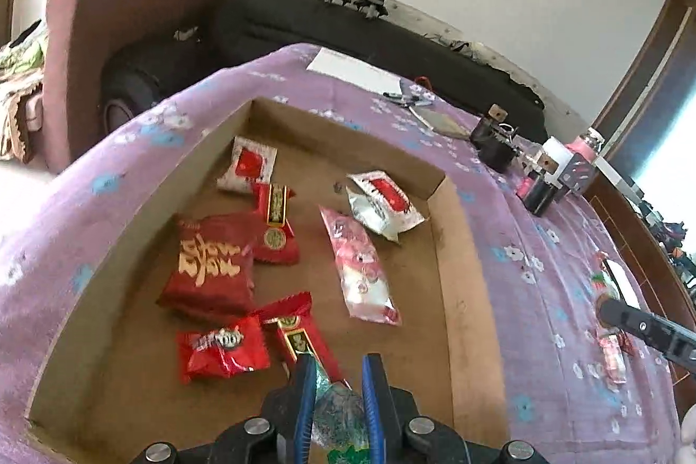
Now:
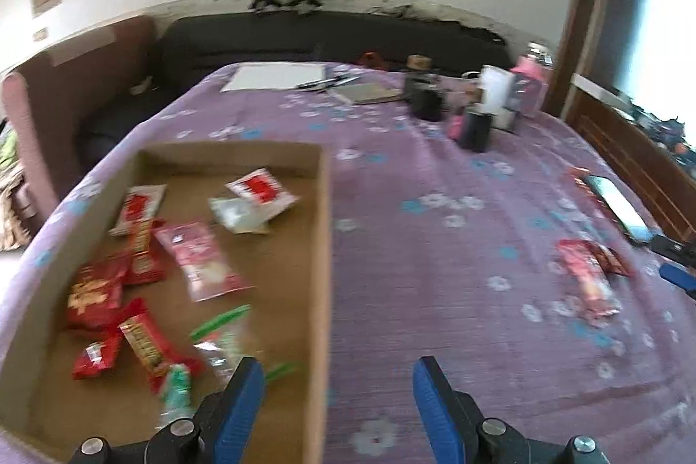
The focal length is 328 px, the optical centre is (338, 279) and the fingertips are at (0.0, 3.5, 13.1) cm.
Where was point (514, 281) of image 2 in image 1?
[566, 341]
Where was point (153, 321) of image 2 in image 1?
[314, 323]
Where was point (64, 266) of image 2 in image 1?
[159, 210]
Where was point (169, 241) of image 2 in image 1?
[330, 229]
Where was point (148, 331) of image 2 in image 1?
[314, 337]
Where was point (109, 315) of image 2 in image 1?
[245, 296]
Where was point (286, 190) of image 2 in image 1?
[412, 205]
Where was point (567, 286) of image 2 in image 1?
[595, 354]
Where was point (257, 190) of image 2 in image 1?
[387, 195]
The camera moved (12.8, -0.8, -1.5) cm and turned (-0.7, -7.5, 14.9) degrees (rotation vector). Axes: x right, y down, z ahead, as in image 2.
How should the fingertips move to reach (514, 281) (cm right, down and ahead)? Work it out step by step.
In image 1: (566, 341)
Lens distortion: too large to triangulate
Depth ≈ 25.8 cm
Right of the camera ≈ 15.5 cm
Down from the camera ≈ 0.2 cm
Offset = (right, down, depth) - fingertips = (15.5, 0.2, 25.8) - (0.0, 3.5, 13.1) = (15.5, -3.3, 12.7) cm
Would the fingertips close on that exact spot? no
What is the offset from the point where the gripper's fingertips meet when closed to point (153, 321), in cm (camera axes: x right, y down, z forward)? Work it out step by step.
In image 1: (314, 323)
Lens distortion: too large to triangulate
Depth ≈ 18.0 cm
Right of the camera ≈ -11.5 cm
Down from the camera ≈ 2.7 cm
Offset = (right, down, depth) - fingertips = (-11.5, 2.7, 18.0) - (0.0, 3.5, 13.1) = (-11.5, -0.8, 4.9) cm
Would the fingertips close on that exact spot? no
